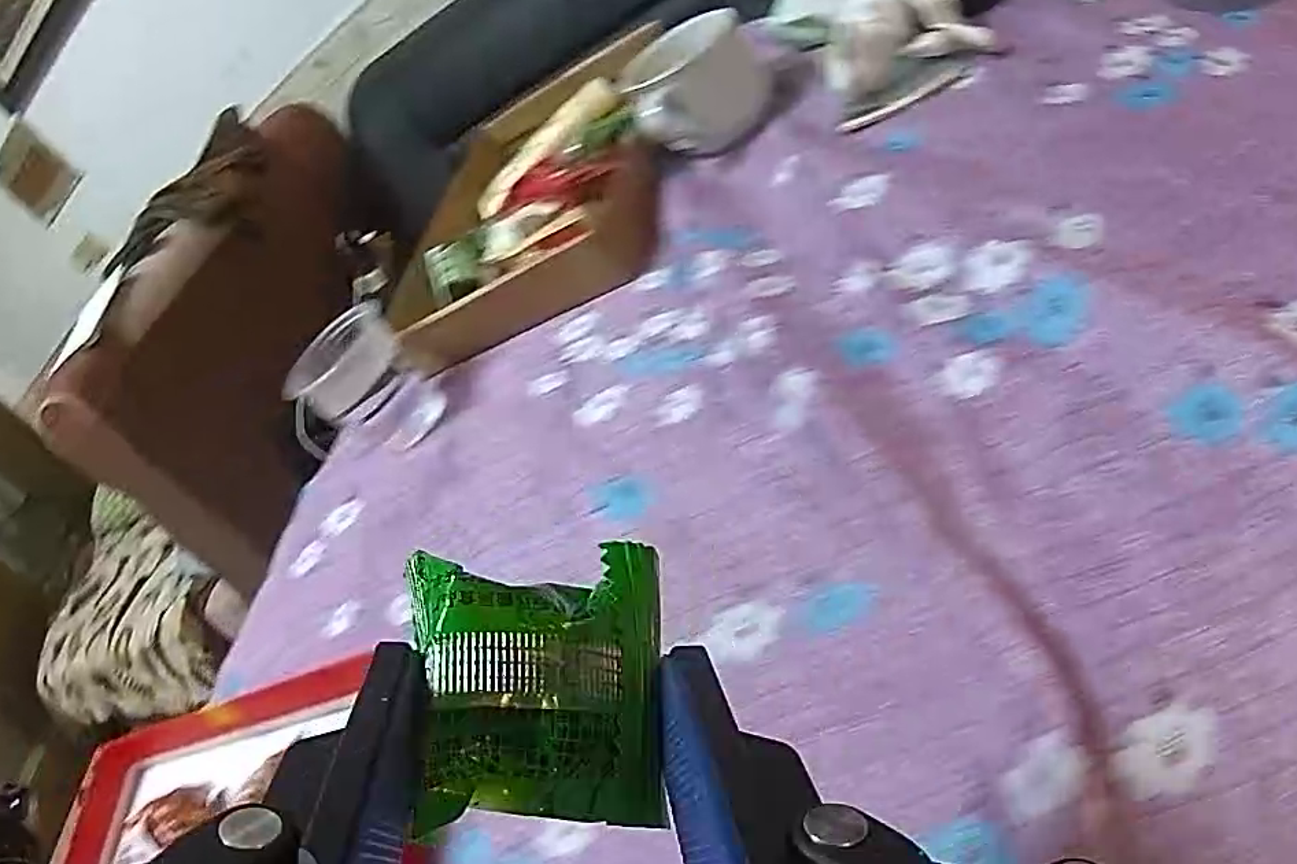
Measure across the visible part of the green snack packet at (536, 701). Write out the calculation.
Physical size ~ 3.3 cm
Edges: (533, 585), (539, 814)
Apparent size = sqrt((539 - 533)**2 + (814 - 585)**2) = 229 px
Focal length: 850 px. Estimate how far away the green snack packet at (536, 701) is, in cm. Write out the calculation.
Distance from the camera = focal length * physical size / apparent size = 850 * 3.3 / 229 = 12.2 cm
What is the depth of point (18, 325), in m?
2.75
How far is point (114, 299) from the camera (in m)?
1.33
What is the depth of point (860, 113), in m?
0.40
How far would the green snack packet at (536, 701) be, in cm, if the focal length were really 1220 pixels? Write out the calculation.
Distance from the camera = focal length * physical size / apparent size = 1220 * 3.3 / 229 = 17.6 cm
